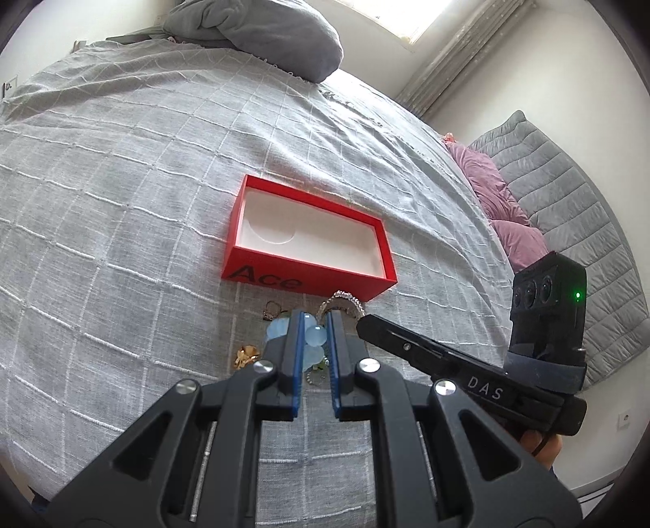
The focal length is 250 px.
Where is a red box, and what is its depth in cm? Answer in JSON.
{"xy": [289, 239], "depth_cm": 24.8}
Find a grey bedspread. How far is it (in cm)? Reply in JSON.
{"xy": [127, 149], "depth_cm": 23.7}
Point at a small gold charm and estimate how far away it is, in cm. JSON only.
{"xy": [247, 354], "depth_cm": 19.2}
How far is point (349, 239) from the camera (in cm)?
29.2
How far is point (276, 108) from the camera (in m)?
0.47
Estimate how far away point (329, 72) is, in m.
0.69
